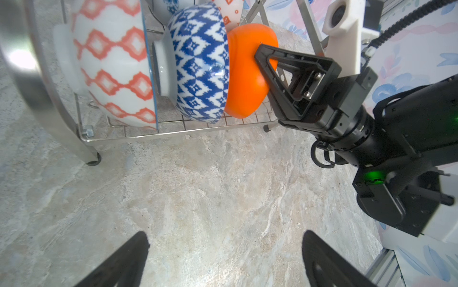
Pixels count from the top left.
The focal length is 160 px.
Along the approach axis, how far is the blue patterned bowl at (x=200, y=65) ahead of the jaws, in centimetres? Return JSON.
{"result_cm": 8.7}
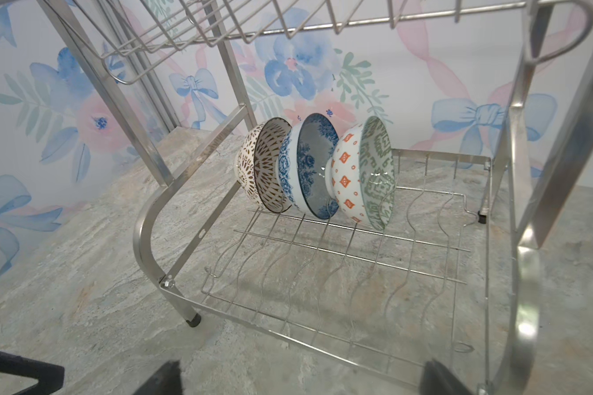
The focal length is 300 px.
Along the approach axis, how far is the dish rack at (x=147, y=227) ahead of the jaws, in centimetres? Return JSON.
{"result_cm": 19.1}
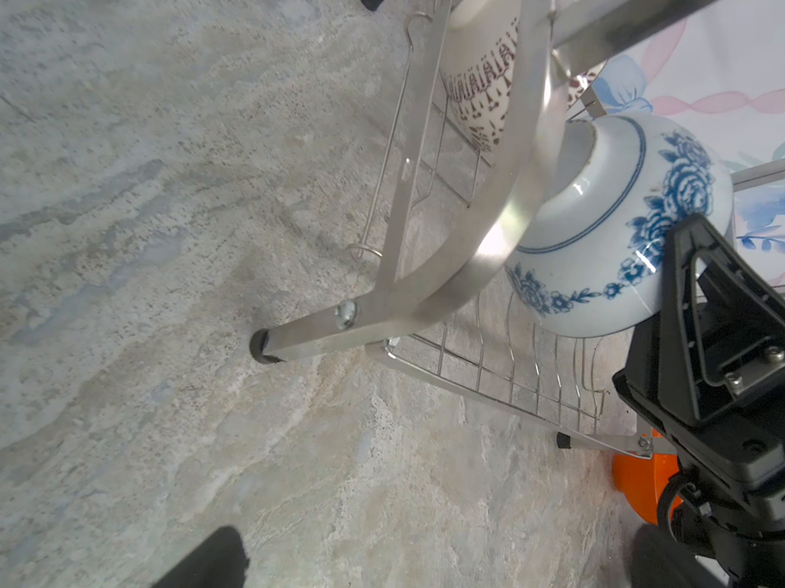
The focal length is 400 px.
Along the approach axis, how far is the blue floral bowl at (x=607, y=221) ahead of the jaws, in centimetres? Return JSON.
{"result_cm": 10.2}
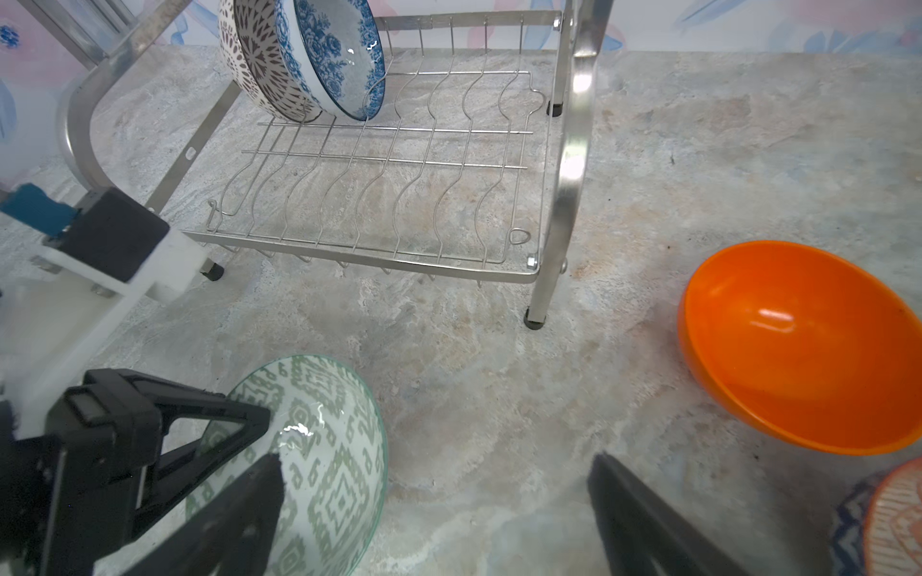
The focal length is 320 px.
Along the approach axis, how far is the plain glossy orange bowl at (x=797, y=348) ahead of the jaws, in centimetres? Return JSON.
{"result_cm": 10.4}
